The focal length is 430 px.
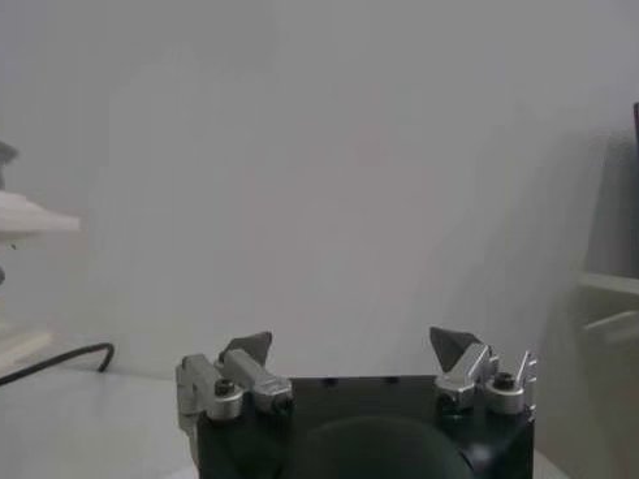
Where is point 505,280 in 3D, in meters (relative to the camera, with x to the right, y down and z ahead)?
(0.281, 0.062, 0.632)

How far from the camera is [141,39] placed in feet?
1.73

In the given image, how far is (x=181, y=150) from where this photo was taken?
539 mm

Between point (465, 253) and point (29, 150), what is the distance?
1.877 ft

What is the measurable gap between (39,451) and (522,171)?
0.66 m

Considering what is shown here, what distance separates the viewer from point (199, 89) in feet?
1.78

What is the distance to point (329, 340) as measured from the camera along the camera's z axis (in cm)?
57.6

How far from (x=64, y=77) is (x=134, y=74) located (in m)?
0.08

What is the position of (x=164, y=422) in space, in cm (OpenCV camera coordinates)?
(-14.8, 17.5, 41.4)

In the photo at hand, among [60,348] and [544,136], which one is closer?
[60,348]

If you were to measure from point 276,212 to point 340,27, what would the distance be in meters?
0.26

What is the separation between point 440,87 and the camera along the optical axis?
0.61m

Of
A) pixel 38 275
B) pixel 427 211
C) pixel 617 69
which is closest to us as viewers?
pixel 38 275

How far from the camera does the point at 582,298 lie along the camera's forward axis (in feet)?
2.15

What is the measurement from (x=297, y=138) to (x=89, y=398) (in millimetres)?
379

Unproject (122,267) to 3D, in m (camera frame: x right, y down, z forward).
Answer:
(-0.237, 0.034, 0.528)

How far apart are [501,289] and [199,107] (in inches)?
19.43

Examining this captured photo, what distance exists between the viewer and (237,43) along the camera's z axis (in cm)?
54.9

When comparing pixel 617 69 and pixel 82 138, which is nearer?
pixel 82 138

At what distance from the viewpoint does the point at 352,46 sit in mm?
581

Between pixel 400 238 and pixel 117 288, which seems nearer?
pixel 117 288

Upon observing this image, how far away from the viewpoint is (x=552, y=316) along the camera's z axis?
646 mm

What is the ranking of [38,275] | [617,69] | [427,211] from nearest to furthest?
[38,275] < [427,211] < [617,69]
